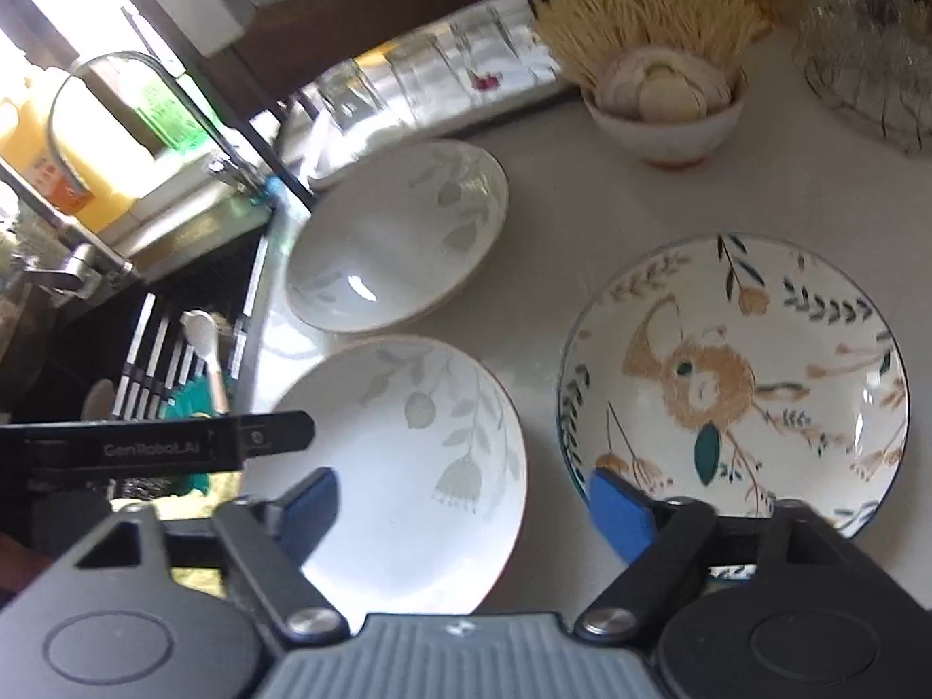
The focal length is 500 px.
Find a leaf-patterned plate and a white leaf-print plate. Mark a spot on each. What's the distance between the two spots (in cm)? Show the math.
Leaf-patterned plate: at (404, 231), depth ~ 38.6 cm
White leaf-print plate: at (732, 372), depth ~ 23.5 cm
Offset across the image ~ 21.3 cm
Depth offset = 38.6 - 23.5 = 15.1 cm
Total distance = sqrt(offset across the image**2 + depth offset**2) = sqrt(21.3**2 + 15.1**2) = 26.1 cm
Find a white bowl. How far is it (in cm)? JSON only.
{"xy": [664, 145], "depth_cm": 28.0}
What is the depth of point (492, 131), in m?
0.417
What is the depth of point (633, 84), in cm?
25.3
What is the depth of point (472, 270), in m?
0.301
